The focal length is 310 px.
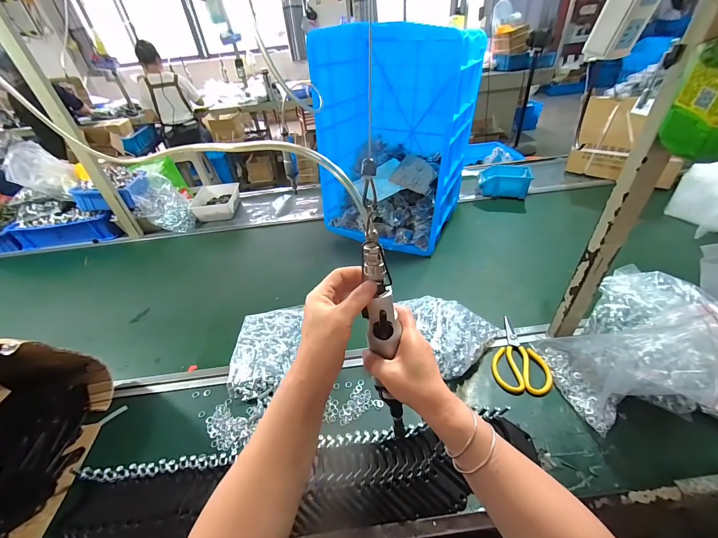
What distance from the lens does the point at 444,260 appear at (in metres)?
0.912

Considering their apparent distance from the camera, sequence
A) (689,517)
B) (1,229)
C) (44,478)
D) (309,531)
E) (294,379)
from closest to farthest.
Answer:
(294,379), (309,531), (44,478), (689,517), (1,229)

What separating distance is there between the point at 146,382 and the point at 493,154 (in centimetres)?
153.6

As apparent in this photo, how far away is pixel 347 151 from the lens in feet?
3.321

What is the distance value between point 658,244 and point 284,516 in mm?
1253

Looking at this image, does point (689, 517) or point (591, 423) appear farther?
point (689, 517)

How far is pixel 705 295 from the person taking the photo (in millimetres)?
594

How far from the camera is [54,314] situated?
36.93 inches

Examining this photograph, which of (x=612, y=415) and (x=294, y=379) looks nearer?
(x=294, y=379)

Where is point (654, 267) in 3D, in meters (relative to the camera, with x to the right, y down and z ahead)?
(0.928, -0.004, 0.962)

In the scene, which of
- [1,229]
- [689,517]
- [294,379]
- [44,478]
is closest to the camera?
[294,379]

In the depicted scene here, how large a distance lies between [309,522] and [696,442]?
62.7 centimetres

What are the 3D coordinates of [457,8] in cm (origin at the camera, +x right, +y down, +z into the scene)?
(27.3, -71.9, 84.6)

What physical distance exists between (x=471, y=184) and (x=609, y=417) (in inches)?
36.54

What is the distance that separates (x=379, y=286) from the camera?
335 millimetres

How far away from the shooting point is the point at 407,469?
48.6 centimetres

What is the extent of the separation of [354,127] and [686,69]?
2.574 feet

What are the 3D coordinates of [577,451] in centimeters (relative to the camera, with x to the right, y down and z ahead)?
(35.4, 29.6, 49.7)

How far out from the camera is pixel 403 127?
103.3 cm

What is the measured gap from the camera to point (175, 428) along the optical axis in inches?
22.51

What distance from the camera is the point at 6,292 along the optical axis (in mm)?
949

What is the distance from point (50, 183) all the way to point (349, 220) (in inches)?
43.19

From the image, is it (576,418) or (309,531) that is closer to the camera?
(309,531)
